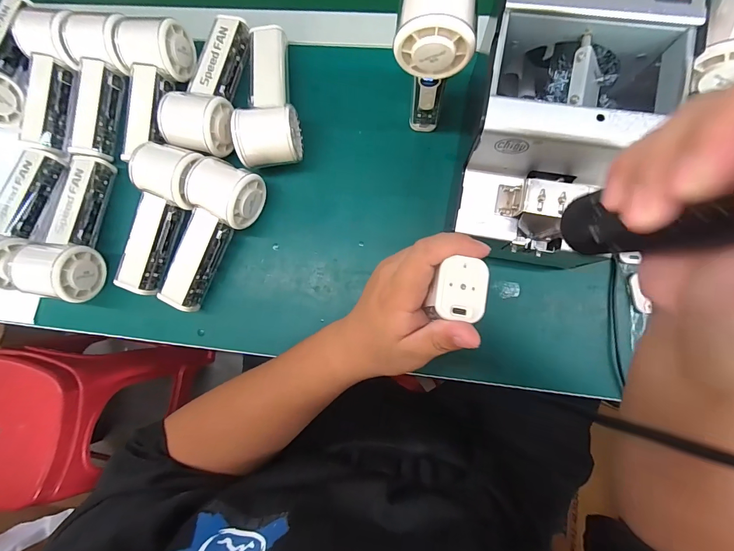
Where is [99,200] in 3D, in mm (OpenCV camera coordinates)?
(-287, -80, 382)

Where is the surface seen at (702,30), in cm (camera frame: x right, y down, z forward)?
(20.9, -15.2, 22.2)

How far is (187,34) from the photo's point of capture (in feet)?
1.250

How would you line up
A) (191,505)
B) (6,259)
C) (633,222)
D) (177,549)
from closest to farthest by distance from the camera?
(633,222) < (177,549) < (191,505) < (6,259)

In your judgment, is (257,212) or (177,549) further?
(257,212)

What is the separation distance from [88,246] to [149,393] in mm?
590

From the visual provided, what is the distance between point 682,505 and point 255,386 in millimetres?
303

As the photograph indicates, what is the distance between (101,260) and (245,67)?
0.861ft

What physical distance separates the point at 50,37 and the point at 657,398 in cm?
59.9

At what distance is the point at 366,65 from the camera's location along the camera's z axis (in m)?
0.432

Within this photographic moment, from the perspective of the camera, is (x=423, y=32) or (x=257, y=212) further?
(x=257, y=212)

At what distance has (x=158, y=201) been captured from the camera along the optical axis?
1.187 ft

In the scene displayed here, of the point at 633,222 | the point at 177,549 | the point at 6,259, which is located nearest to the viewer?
the point at 633,222

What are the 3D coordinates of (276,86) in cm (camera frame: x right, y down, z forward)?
(-9.4, -19.7, 37.0)

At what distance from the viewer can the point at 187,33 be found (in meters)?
0.382

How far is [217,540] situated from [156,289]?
249 millimetres

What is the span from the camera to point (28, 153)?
15.10 inches

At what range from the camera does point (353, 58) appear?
1.408 feet

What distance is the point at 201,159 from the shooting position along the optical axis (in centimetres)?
36.4

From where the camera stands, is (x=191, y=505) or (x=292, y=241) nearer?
(x=191, y=505)

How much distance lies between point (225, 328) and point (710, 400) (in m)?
0.385

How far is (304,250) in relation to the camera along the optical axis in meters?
0.380

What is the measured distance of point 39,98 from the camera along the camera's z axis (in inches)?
15.18
